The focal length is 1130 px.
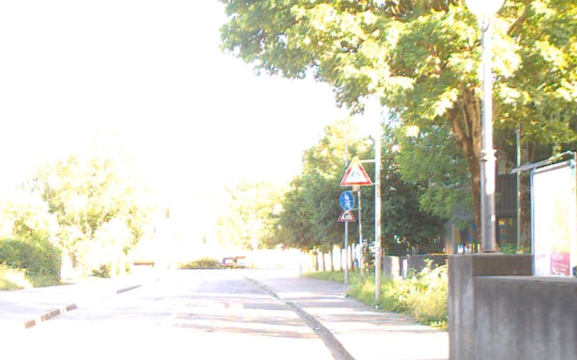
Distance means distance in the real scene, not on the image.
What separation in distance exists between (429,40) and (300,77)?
5.36 m

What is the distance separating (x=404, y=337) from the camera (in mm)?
19856

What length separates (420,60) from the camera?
19.2 meters

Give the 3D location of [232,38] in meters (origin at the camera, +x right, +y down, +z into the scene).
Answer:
(-1.15, -2.76, 23.33)

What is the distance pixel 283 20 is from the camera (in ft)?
68.2

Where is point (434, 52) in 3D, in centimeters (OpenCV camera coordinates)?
(296, -245, 2321)

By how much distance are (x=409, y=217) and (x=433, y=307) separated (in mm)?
31050

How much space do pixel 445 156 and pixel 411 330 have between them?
1196 inches

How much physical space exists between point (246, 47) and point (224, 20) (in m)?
2.39

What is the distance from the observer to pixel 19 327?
23.8 meters

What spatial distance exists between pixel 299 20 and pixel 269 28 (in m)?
0.68

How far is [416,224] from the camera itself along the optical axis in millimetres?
54294

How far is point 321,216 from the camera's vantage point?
55.1 metres

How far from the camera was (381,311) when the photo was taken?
28.2 m

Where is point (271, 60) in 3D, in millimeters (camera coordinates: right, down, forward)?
(-332, -2176, 21754)

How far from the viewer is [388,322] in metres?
24.0

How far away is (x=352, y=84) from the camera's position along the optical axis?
63.1 feet
